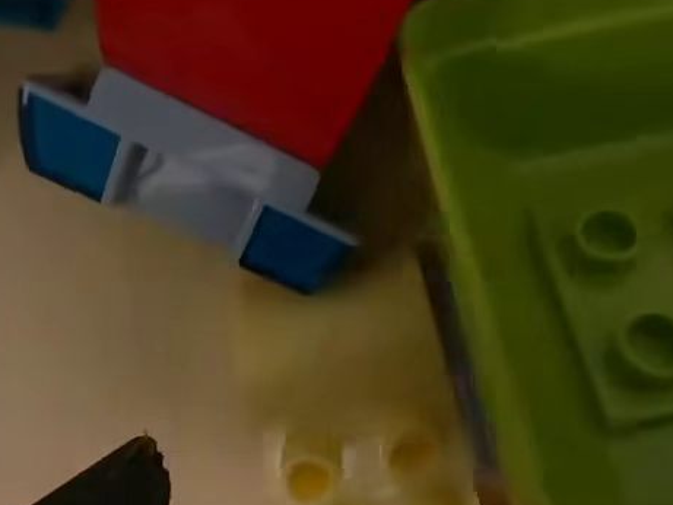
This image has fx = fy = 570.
Input: In a horizontally flipped copy of this image, which side of the green block near x=650, y=260 would the pale yellow block near x=356, y=472 be on, left or right? Return JSON.
Output: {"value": "right"}
Input: If a robot that mixes up left and right were told to grab the one on the right in this view, which of the green block near x=650, y=260 or the pale yellow block near x=356, y=472 would it grab? Return JSON.
Output: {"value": "the pale yellow block"}
